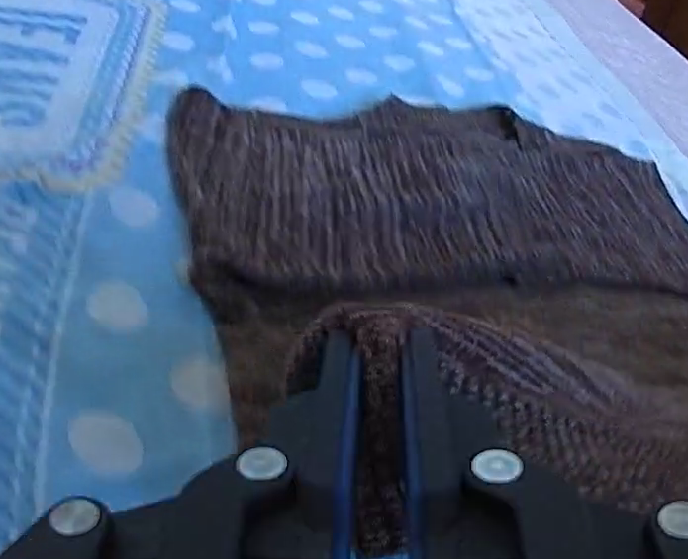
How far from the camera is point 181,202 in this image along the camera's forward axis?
1.121ft

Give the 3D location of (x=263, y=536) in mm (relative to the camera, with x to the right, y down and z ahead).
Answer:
(-10, 33, 73)

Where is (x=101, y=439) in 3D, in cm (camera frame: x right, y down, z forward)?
(-10.0, 6.9, 23.3)

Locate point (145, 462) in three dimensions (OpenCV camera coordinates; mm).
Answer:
(-81, 77, 233)

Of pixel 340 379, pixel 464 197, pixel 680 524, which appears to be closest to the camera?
pixel 680 524

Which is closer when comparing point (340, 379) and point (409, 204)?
point (340, 379)

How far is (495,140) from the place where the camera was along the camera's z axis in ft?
1.614

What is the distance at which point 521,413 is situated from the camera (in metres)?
0.139

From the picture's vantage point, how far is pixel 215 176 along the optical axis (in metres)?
0.361

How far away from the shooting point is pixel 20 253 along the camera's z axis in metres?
0.280

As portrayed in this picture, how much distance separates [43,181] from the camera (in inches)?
12.50

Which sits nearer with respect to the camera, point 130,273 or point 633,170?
point 130,273

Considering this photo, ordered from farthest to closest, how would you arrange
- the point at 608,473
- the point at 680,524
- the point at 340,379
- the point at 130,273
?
the point at 130,273 → the point at 608,473 → the point at 340,379 → the point at 680,524

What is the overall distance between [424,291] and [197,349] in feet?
0.446

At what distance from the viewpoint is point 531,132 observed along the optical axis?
19.55 inches

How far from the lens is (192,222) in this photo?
329mm

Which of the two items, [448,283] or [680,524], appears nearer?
[680,524]

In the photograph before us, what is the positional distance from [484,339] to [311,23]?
0.519 m

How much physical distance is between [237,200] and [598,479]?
270 mm

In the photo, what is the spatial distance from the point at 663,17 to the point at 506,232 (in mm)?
2899

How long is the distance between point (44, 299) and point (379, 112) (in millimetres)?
297

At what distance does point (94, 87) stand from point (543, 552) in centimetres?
42.8

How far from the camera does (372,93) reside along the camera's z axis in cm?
51.1
